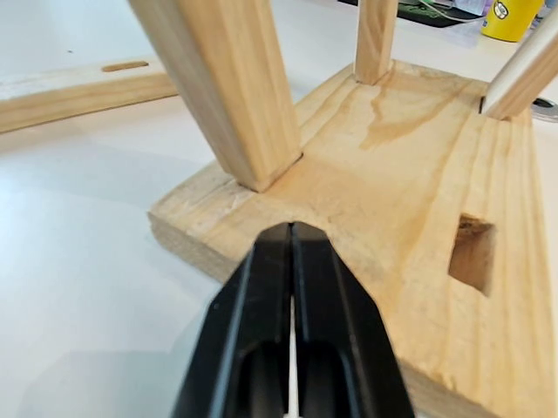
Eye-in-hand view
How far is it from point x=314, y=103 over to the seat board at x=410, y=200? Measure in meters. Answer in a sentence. As the crow flies, point x=314, y=103 to the seat board at x=410, y=200 is 0.105 m.
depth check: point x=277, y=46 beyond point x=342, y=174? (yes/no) No
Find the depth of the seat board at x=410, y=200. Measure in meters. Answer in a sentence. The picture puts the seat board at x=410, y=200 at a depth of 0.120 m.
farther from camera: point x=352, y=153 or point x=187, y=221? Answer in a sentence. Of point x=352, y=153 and point x=187, y=221, the one with the larger depth is point x=352, y=153.
